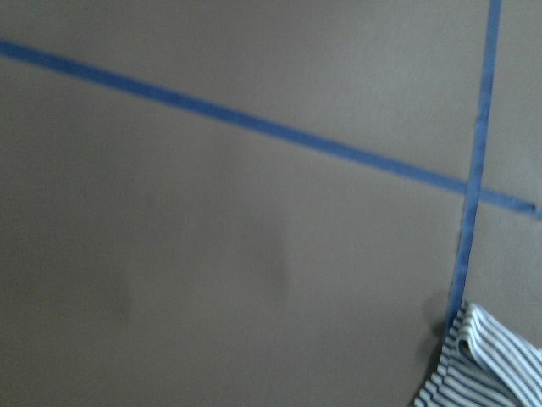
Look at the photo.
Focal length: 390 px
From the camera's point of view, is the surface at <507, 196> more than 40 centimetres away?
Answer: no
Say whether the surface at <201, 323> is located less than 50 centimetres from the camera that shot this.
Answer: yes
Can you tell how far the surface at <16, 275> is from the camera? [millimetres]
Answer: Depth: 216 millimetres.
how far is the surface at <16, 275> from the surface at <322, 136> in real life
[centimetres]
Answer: ~19.9 centimetres
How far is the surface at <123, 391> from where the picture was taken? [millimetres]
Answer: Roughly 218 millimetres.
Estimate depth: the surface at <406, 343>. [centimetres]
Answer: Roughly 25.5 centimetres from the viewpoint.
